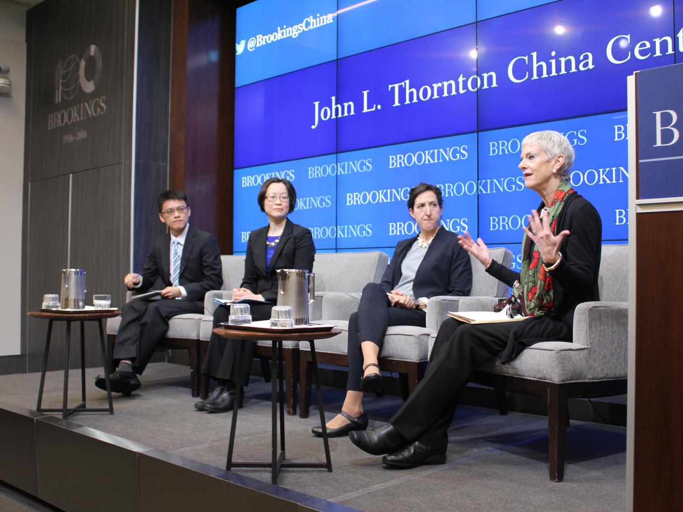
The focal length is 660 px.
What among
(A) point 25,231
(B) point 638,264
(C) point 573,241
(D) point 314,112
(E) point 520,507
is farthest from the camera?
(A) point 25,231

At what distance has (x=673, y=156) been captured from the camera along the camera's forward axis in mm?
1504

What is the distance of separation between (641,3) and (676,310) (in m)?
2.49

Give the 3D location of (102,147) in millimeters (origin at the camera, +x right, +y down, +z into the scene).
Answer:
(-2070, -943, 5796)

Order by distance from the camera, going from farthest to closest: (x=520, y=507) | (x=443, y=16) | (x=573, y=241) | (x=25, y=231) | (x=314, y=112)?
(x=25, y=231)
(x=314, y=112)
(x=443, y=16)
(x=573, y=241)
(x=520, y=507)

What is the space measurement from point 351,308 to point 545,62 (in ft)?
5.87

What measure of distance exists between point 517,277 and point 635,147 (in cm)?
133

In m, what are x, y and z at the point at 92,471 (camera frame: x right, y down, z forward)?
(-0.85, 0.74, 2.29)

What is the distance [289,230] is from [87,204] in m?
2.86

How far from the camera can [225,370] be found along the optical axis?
341 cm

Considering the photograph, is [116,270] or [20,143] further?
[20,143]

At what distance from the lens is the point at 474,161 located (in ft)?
13.4

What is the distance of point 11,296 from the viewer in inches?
260

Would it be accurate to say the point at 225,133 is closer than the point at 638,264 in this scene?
No

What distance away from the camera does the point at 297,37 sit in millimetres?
5170

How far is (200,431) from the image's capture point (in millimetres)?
2982

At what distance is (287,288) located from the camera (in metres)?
2.27

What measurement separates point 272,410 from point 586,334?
3.67 ft

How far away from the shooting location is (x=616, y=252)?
2.84 m

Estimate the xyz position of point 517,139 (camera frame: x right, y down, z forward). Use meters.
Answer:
(1.03, -0.69, 3.87)

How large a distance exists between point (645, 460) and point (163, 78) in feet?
16.8

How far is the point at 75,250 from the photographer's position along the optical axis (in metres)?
6.01

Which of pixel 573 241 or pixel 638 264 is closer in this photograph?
pixel 638 264
